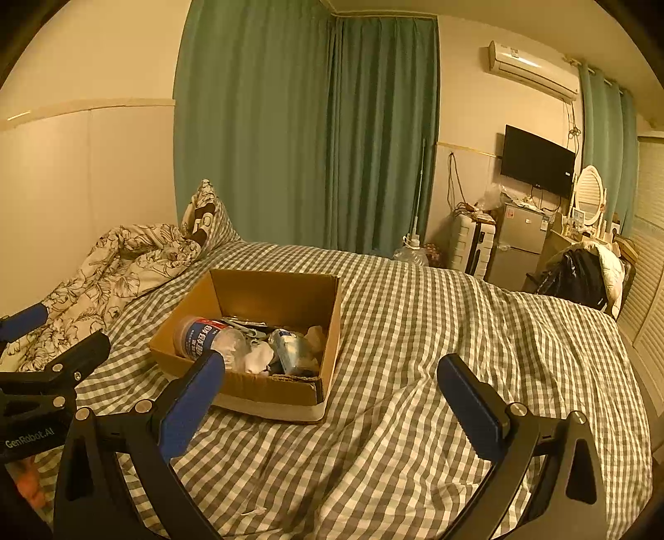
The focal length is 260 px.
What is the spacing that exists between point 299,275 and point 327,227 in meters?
2.04

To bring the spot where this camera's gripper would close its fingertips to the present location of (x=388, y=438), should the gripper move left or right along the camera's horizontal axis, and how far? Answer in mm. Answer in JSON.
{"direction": "right", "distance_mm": 60}

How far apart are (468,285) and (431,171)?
1.73m

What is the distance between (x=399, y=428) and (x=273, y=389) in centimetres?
15.2

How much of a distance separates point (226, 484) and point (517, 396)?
1.396ft

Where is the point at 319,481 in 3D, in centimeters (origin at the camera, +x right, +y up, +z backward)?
(-1.2, -20.4, -19.8)

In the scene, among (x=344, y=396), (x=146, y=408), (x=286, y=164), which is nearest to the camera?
(x=146, y=408)

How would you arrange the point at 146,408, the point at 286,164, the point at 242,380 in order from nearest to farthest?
the point at 146,408, the point at 242,380, the point at 286,164

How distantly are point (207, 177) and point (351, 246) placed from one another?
1.65 m

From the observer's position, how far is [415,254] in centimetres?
160.0

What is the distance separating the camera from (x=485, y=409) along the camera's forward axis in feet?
0.21

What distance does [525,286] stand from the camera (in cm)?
130.0

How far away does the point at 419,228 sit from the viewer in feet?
7.04

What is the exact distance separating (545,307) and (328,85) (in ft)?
7.42

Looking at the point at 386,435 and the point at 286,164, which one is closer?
the point at 386,435

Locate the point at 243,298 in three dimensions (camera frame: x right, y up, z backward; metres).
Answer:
(-0.149, -0.033, -0.417)

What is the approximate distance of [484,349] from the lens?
364 millimetres

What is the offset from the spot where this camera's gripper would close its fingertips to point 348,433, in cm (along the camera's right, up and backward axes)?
(1.8, -13.4, -11.6)

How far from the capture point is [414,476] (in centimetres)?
19.5

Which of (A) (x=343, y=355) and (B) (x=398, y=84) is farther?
(B) (x=398, y=84)

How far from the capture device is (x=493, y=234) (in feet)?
4.93

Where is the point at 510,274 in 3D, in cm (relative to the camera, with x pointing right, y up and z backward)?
(133.4, 2.8, -157.5)

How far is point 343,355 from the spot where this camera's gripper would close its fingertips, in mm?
266

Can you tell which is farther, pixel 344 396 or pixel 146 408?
pixel 344 396

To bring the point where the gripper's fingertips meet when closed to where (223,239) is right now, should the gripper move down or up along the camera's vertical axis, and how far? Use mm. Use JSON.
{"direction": "up", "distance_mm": 160}

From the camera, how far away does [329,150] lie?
2.05 meters

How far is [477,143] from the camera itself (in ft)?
5.38
